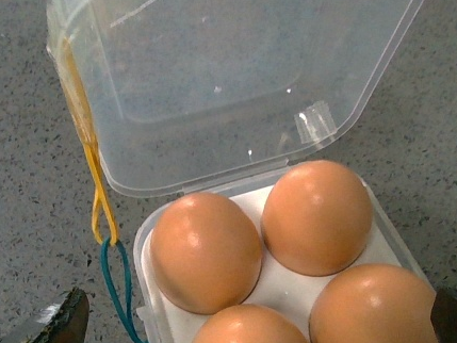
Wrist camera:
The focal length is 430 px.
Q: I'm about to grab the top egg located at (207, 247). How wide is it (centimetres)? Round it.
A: 4
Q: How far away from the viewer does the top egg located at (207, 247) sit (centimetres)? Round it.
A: 14
